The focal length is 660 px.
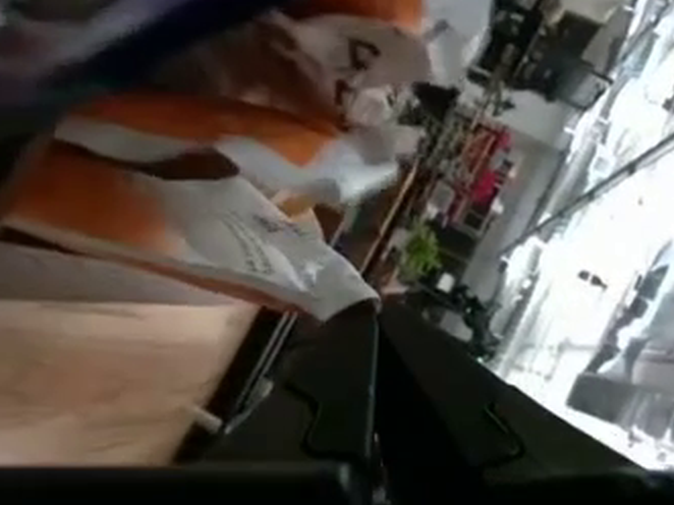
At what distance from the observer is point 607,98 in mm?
4947

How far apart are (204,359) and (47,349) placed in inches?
9.35

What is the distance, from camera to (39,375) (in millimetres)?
223

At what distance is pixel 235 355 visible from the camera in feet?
1.825

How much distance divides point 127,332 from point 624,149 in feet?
17.141

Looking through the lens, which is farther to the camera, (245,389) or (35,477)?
(245,389)

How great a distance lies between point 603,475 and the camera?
0.040 m

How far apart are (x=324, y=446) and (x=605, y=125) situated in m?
5.391

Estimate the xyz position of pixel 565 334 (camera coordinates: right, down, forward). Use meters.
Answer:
(1.705, 0.614, 5.014)

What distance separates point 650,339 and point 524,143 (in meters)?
1.713

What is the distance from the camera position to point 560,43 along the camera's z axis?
195.77 inches

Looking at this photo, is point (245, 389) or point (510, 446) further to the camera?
point (245, 389)

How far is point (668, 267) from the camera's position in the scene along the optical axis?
490.0 cm

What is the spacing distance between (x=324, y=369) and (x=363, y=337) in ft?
0.039

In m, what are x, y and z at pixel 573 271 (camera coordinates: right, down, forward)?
(1.775, 0.142, 5.018)

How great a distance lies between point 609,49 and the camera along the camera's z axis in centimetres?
490.7

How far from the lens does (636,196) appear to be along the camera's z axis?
4.923 metres

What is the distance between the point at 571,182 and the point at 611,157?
0.340m

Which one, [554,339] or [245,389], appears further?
[554,339]

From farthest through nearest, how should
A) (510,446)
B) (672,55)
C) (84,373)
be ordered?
(672,55) > (84,373) > (510,446)

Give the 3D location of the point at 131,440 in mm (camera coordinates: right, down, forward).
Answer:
(-119, 108, 381)

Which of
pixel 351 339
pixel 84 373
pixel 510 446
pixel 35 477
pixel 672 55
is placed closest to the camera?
pixel 35 477

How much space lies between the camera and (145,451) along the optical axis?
0.426 m
